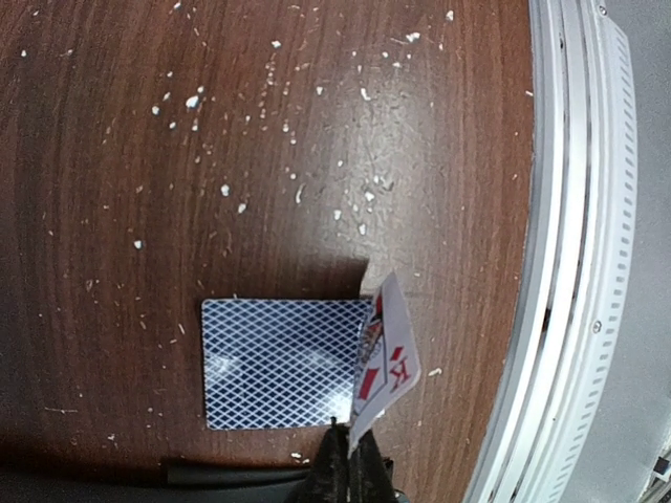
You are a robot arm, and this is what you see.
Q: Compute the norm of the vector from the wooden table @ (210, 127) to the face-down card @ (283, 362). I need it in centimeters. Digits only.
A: 10.3
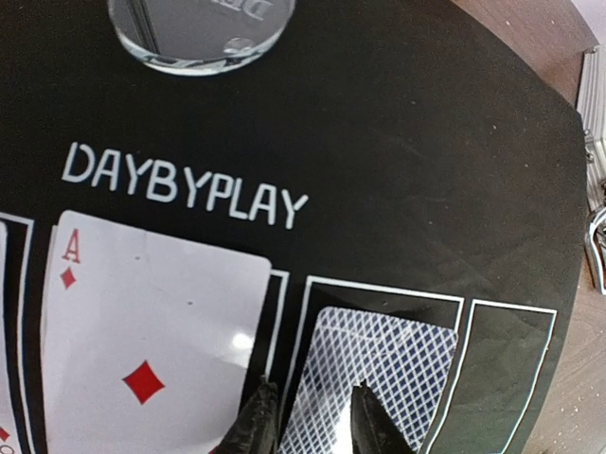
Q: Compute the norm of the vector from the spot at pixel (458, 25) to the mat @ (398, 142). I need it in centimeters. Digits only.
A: 8.1
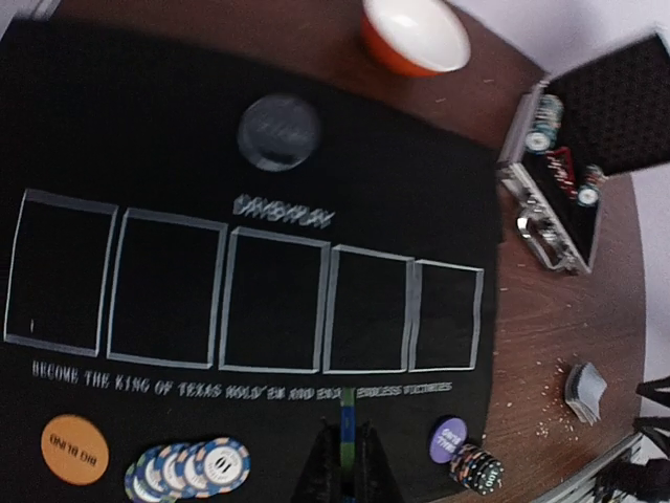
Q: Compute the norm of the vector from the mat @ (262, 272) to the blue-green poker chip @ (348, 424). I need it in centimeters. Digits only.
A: 16.5
